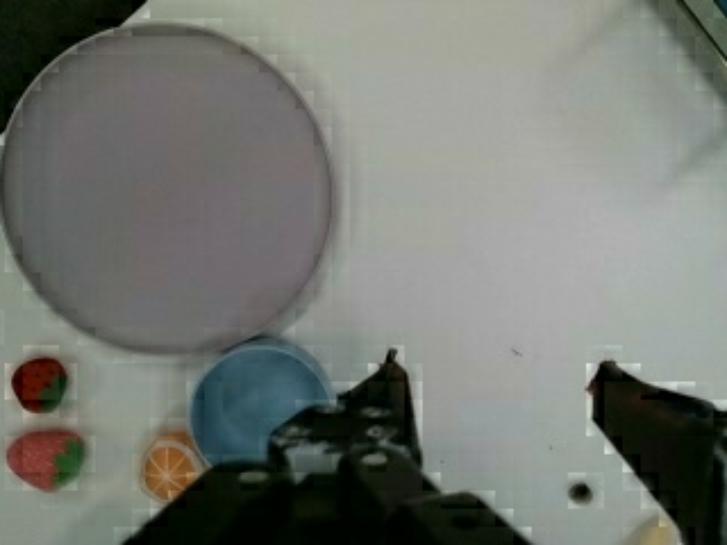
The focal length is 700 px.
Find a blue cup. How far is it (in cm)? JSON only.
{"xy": [266, 380], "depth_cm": 52.8}
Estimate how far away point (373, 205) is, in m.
0.543
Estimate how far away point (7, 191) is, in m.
0.527
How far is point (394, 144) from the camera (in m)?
0.542
